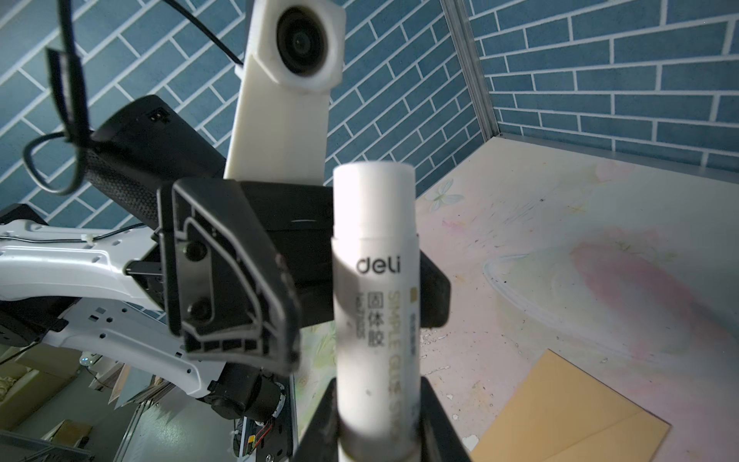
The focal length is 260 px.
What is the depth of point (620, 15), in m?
0.366
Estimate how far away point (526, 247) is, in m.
0.440
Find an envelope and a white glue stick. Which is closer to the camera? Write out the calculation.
Envelope: pixel (565, 419), depth ~ 28.0 cm
White glue stick: pixel (375, 238), depth ~ 6.8 cm
Compare the depths: 6.8 < 28.0
Closer to the camera: white glue stick
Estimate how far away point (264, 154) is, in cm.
12.1
